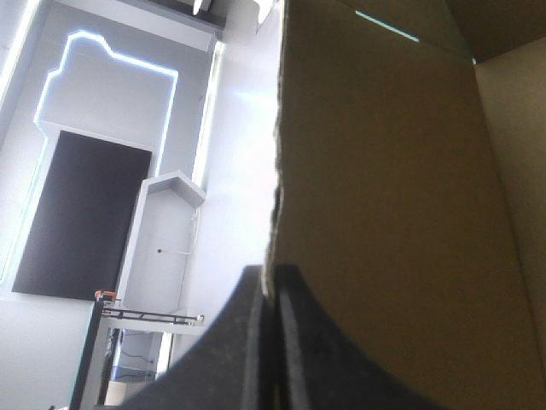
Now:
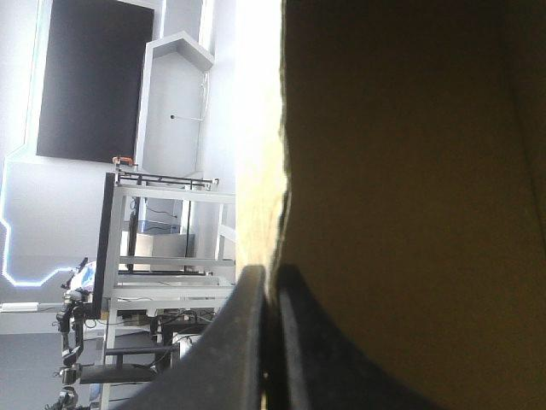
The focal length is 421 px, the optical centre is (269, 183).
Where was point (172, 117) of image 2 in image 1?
[159, 251]
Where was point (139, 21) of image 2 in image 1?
[136, 162]
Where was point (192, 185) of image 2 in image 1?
[175, 323]
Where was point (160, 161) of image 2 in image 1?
[143, 298]
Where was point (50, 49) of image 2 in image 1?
[46, 186]
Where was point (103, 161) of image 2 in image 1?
[82, 299]
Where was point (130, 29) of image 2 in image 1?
[127, 169]
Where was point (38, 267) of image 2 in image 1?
out of view
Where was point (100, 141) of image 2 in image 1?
[82, 276]
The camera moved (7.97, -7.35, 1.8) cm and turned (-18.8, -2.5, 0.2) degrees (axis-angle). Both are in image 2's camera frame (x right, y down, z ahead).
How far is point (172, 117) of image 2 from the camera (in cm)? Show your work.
Match in image 1: (159, 251)
Lens distortion: small
Without the rotation = (159, 251) rotated by (18.8, 2.5, -0.2) degrees = (178, 112)
Disparity in x = 178 - 172 = 6 px, too small to triangulate
Depth by eye ~ 537.6 cm
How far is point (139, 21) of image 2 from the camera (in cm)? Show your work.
Match in image 1: (136, 162)
Lens distortion: small
Without the rotation = (136, 162) rotated by (18.8, 2.5, -0.2) degrees = (147, 18)
Disparity in x = 147 - 139 = 8 px, too small to triangulate
Depth by eye ~ 536.2 cm
